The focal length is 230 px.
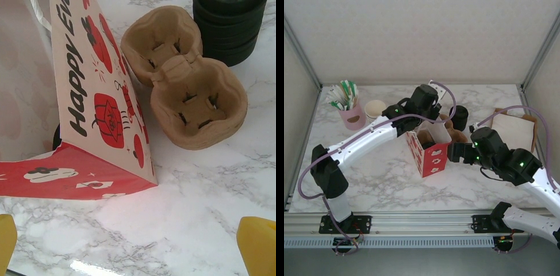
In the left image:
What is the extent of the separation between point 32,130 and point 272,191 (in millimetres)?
313

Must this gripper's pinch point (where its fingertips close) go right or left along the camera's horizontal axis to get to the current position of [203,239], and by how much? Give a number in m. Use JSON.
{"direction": "right", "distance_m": 0.093}

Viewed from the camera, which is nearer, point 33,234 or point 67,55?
point 67,55

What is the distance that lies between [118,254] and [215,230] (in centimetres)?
14.4

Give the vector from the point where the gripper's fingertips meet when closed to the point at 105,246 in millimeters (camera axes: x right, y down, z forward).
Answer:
(-45, 130, 248)

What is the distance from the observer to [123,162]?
0.19 metres

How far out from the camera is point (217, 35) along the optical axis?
307mm

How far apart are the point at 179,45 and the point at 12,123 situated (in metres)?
0.26

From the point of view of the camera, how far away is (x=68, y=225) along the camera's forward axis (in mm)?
366

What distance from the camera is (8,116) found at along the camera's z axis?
0.23m

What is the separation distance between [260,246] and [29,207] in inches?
15.94

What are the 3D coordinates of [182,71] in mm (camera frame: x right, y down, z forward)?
(58, -87, 301)

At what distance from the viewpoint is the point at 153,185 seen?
0.33 m

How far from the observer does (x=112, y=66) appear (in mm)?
234

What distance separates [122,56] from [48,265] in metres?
0.35

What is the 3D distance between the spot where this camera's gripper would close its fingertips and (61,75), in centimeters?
8.4

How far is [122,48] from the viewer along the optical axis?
34.1 cm

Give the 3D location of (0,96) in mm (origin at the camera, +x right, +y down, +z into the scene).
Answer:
(-141, -42, 222)

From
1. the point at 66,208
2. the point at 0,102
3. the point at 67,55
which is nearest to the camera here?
the point at 67,55

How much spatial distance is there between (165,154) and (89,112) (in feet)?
0.75

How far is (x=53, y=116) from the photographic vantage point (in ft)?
1.04

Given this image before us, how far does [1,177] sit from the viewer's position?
0.15 metres

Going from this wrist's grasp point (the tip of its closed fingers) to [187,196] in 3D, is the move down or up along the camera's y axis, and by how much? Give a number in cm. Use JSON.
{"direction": "down", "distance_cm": 4.7}

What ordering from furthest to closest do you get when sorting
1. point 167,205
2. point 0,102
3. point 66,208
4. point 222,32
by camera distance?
1. point 66,208
2. point 167,205
3. point 222,32
4. point 0,102

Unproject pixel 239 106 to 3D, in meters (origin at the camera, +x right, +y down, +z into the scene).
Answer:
(0.116, -0.037, 0.266)

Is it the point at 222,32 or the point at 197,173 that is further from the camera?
the point at 197,173
